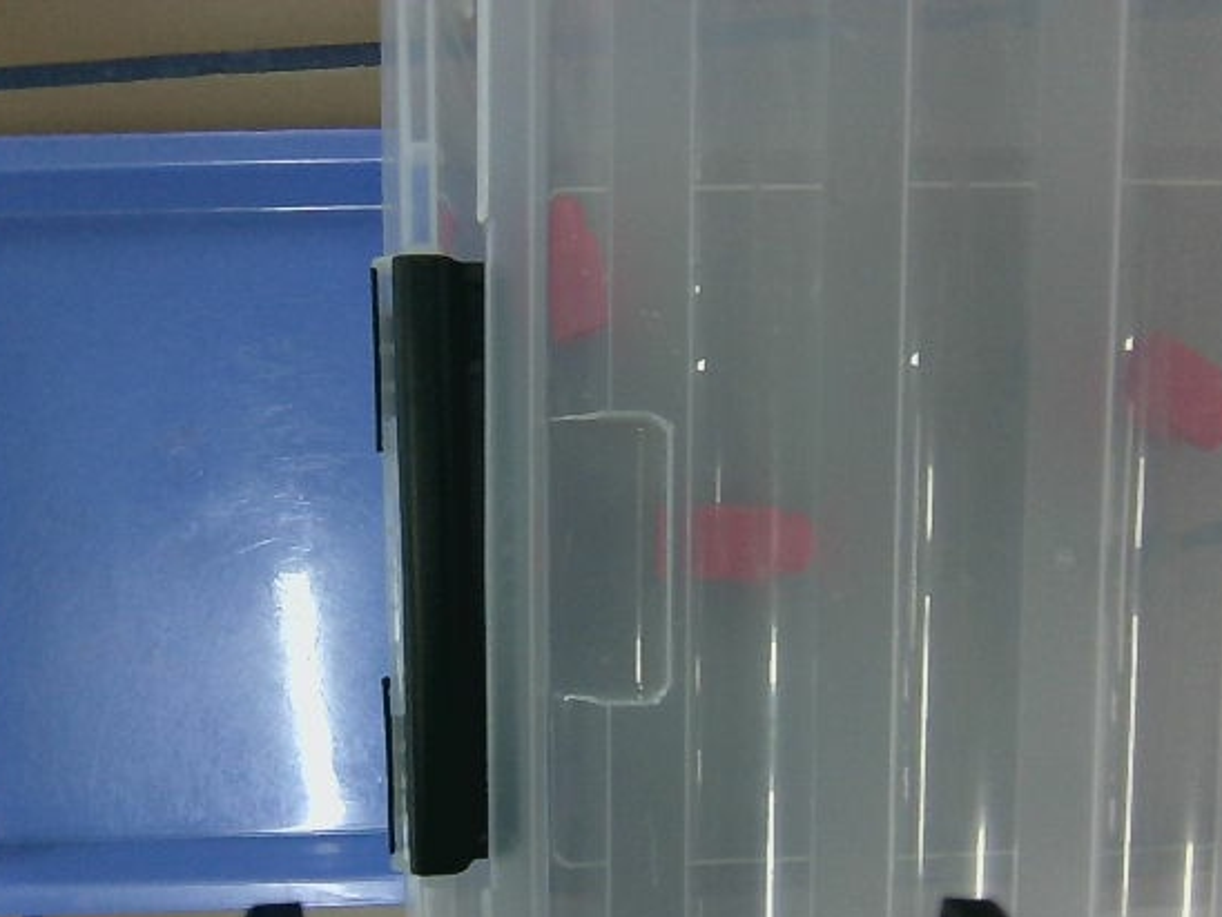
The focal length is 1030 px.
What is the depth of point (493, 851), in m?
0.309
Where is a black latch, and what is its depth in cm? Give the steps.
Location: (431, 400)
Edges: (428, 255), (433, 873)
Apparent size = √((433 - 428)² + (873 - 255)²) = 618 px
Actual size ≈ 17.7 cm
Distance from the camera = focal length · actual size / apparent size = 1030 · 17.7 / 618 = 29.5 cm
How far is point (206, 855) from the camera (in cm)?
46.8
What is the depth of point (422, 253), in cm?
29.2
